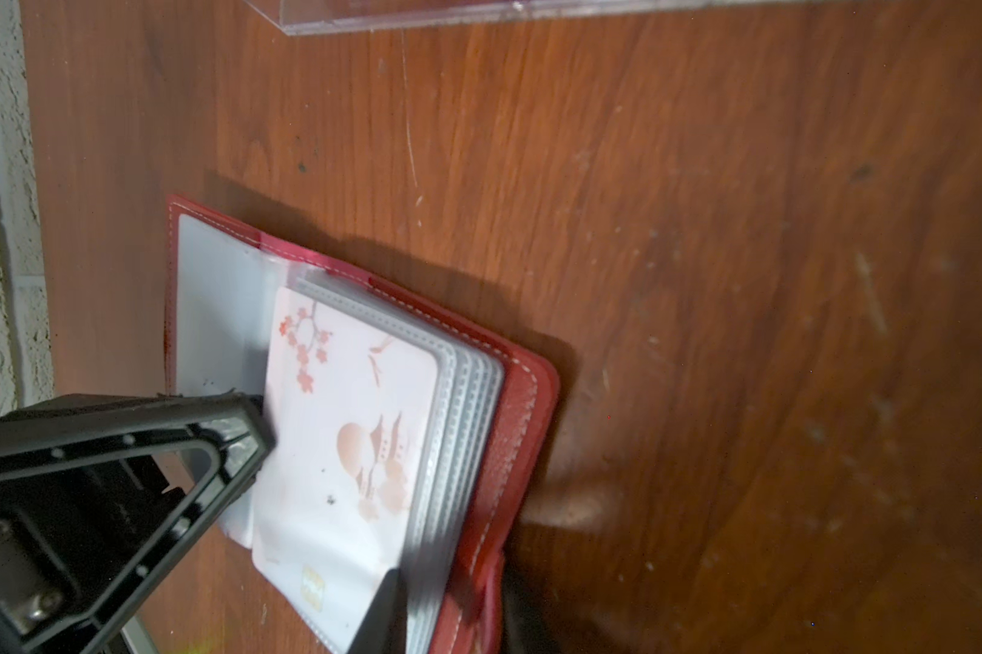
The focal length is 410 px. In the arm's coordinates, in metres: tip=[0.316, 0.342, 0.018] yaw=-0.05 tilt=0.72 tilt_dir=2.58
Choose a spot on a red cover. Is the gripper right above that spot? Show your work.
Red cover: pixel (464, 648)
Where the gripper would land: (446, 589)
Offset right in the picture ~ 0.003 m
Offset up in the picture ~ -0.015 m
Picture right, in the arm's axes = (cos(yaw), sin(yaw)) = (cos(-0.05), sin(-0.05)) = (0.999, -0.050)
Picture up, in the arm's axes = (-sin(yaw), cos(yaw)) = (0.050, 0.999)
Move = offset right * picture right + offset up * picture up = 0.003 * (0.999, -0.050) + (-0.015) * (0.050, 0.999) = (0.002, -0.015) m
New position = tip + move = (0.316, 0.342) + (0.002, -0.015) = (0.318, 0.327) m
Distance to move = sqrt(0.002**2 + (-0.015)**2) = 0.015 m
Lined up (within 0.02 m)? 0.015 < 0.02, so yes
